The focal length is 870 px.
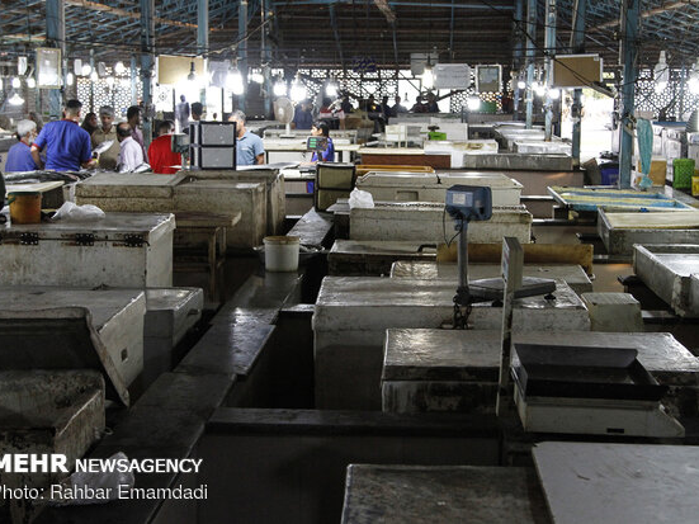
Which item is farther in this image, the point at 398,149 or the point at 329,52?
the point at 329,52

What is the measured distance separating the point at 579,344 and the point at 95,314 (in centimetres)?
213

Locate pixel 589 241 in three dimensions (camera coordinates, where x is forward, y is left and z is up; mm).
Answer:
(8657, -2384, 202)

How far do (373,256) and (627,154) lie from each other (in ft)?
23.2

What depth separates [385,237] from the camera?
7076 millimetres

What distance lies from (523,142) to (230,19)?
18.9m

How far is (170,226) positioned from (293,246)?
120cm

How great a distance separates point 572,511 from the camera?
2334 millimetres

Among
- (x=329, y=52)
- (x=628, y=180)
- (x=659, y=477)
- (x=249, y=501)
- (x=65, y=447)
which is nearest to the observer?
(x=659, y=477)

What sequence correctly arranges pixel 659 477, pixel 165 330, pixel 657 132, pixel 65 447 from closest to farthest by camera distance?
1. pixel 659 477
2. pixel 65 447
3. pixel 165 330
4. pixel 657 132

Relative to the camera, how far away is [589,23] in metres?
31.9

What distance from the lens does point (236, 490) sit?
3.78m

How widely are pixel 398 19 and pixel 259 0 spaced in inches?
189

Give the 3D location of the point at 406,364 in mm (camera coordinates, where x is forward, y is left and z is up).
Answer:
(3601, -236, -424)

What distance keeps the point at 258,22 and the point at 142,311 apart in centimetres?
2885

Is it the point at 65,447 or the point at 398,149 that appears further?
the point at 398,149

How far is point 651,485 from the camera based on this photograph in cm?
248

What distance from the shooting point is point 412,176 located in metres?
8.48

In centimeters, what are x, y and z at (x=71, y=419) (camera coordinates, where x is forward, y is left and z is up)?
(314, 100, -56)

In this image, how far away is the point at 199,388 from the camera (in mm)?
4151

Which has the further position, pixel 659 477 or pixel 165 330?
pixel 165 330

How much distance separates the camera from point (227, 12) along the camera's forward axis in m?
32.5

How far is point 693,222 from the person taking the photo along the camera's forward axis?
8.18 m
